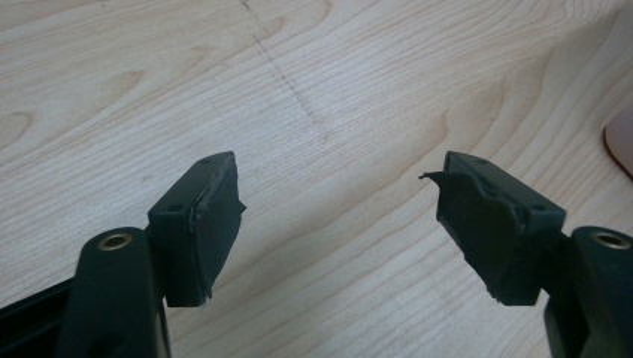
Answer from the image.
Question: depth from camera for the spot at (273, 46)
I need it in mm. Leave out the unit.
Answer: 180

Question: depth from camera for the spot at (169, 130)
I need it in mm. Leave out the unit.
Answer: 154

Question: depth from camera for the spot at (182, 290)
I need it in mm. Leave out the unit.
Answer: 75

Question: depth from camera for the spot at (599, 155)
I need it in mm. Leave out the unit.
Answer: 194

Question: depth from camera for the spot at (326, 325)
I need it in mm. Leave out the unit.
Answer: 137

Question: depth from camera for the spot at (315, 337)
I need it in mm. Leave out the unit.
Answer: 135

